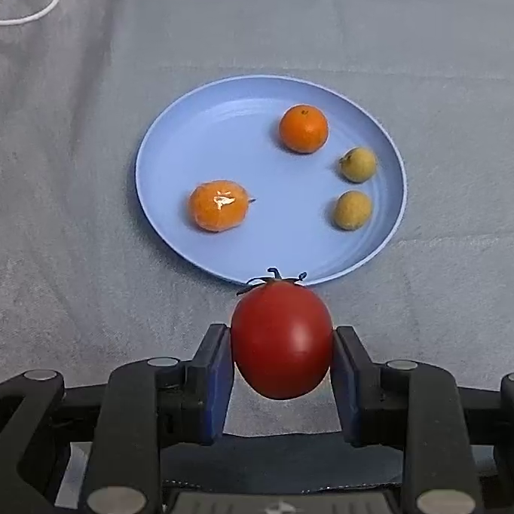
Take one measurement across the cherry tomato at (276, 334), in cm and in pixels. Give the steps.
Real span ~ 2.6 cm
Edge pixels: (230, 334), (332, 334)
Apparent span = 332 - 230 = 102 px
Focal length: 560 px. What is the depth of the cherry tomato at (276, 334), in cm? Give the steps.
Distance from the camera = focal length * real span / apparent span = 560 * 2.6 / 102 = 14.3 cm
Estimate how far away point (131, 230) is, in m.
0.382
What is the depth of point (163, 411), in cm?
9.7
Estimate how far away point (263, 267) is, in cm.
38.0
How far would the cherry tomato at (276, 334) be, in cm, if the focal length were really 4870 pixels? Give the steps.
Distance from the camera = focal length * real span / apparent span = 4870 * 2.6 / 102 = 124.1 cm
